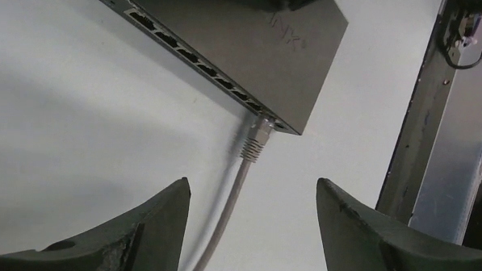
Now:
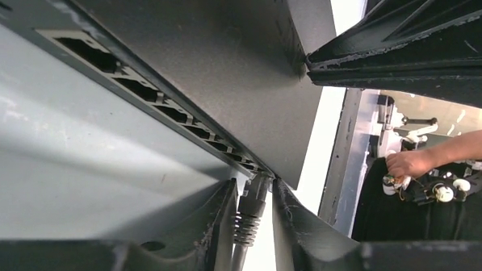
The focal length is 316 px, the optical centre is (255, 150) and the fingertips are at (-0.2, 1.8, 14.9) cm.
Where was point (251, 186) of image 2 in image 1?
[258, 122]
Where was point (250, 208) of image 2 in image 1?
[253, 134]
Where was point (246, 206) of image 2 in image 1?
[251, 132]
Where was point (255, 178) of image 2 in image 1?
[261, 116]
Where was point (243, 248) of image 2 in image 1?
[246, 161]
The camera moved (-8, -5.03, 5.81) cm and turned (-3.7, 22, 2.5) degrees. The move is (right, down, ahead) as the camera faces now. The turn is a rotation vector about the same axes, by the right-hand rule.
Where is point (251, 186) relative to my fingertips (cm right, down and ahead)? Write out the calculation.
In image 1: (258, 122)
Lens distortion: small
With the camera's turn undone = (258, 122) rotated by (3.7, -22, -2.5) degrees = (128, 101)
Parallax in x = 128 − 251 = -123 px
Pixels from centre = 128 − 255 = -127 px
Depth = (focal length × move right − pixels from centre × move ahead) ÷ parallax = (316 × (-8) − (-127) × 5.81) ÷ (-123) = (-2528 − (-737.87)) ÷ (-123) = -1790.13 ÷ (-123) = 14.6 cm
Right of the camera = (x − centre x) × depth ÷ focal length = (251 − 255) × 14.6 ÷ 316 = -0.2 cm
Down from the camera = (y − centre y) × depth ÷ focal length = (186 − 150) × 14.6 ÷ 316 = 1.7 cm
Offset = (right, down, depth) − fingertips = (-0.2, 1.7, 14.6) − (-0.2, 1.8, 14.9) = (0.0, -0.1, -0.3) cm
Between the fingers? yes
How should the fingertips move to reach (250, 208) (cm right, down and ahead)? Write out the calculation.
In image 1: (253, 134)
Lens distortion: small
With the camera's turn undone = (253, 134) rotated by (3.7, -22, -2.5) degrees = (123, 114)
Parallax in x = 123 − 250 = -127 px
Pixels from centre = 123 − 255 = -132 px
Depth = (focal length × move right − pixels from centre × move ahead) ÷ parallax = (316 × (-8) − (-132) × 5.81) ÷ (-127) = (-2528 − (-766.92)) ÷ (-127) = -1761.08 ÷ (-127) = 13.9 cm
Right of the camera = (x − centre x) × depth ÷ focal length = (250 − 255) × 13.9 ÷ 316 = -0.2 cm
Down from the camera = (y − centre y) × depth ÷ focal length = (208 − 150) × 13.9 ÷ 316 = 2.6 cm
Offset = (right, down, depth) − fingertips = (-0.2, 2.6, 13.9) − (-0.2, 1.8, 14.9) = (0.0, 0.8, -1.0) cm
Between the fingers? yes
